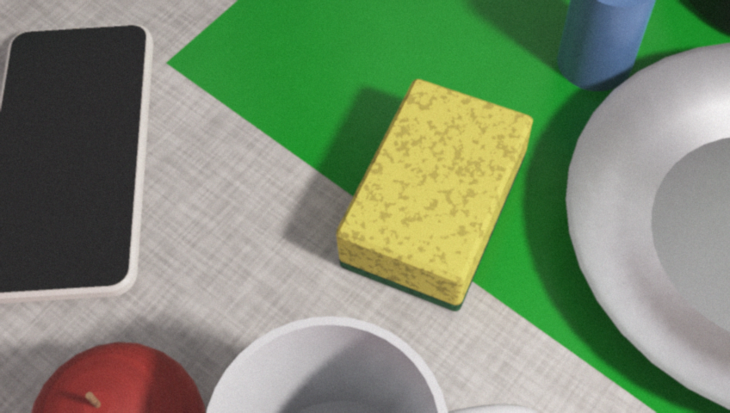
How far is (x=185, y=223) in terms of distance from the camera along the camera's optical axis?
44.1 cm

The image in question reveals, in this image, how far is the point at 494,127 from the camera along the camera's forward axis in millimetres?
422

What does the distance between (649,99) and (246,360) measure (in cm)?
23.7

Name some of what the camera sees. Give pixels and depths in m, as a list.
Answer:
- sponge (434,194): 0.406 m

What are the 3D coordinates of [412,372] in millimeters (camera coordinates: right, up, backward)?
(16, -56, -324)

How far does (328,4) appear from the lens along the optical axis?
50.3cm

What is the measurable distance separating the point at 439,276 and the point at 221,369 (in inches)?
3.98

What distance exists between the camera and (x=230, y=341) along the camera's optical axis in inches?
16.23

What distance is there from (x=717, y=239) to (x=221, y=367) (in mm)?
224

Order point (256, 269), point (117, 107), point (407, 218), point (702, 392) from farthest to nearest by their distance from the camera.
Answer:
1. point (117, 107)
2. point (256, 269)
3. point (407, 218)
4. point (702, 392)

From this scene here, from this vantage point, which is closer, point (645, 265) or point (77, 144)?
point (645, 265)

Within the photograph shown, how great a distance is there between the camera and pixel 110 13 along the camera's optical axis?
0.51m

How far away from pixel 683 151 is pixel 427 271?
0.473 feet

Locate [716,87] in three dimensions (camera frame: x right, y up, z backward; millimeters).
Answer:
(166, 56, -451)

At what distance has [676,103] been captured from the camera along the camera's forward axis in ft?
1.47

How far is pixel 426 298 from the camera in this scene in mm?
415

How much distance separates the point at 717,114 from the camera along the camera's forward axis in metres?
0.45

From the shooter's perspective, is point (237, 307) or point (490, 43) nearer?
point (237, 307)
